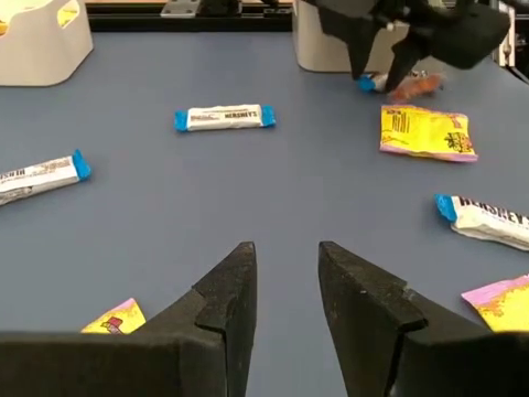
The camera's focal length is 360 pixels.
- In a pixel editor, which arrow, right or left, would you hold to drag a marker placed on the yellow Sour Patch packet seen at (424,132) over to the slim blue-and-white candy bar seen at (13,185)?
- left
- Does dragging the slim blue-and-white candy bar rightward take it away from the middle of the image?
- no
